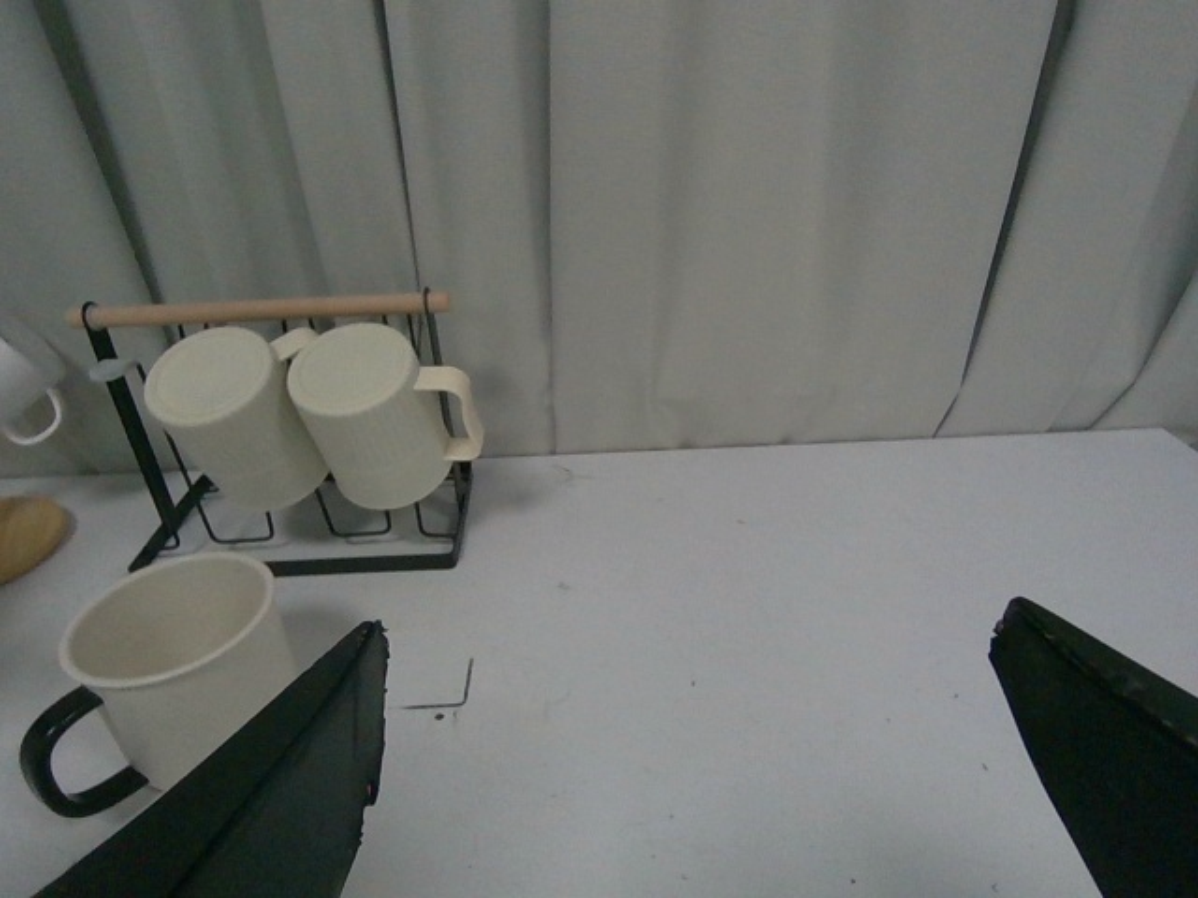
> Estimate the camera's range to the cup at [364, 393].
That's 42.3 centimeters.
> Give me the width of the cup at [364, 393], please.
About 9.4 centimeters.
